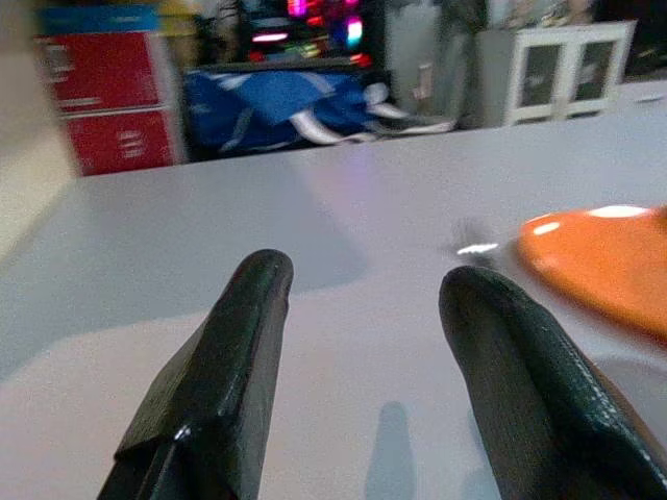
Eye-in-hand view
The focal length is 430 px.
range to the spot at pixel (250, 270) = 9.1 cm
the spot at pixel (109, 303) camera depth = 33.5 cm
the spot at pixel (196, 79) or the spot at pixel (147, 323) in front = The spot at pixel (147, 323)
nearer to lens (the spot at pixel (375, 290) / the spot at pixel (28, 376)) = The spot at pixel (28, 376)
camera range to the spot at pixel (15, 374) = 26.5 cm
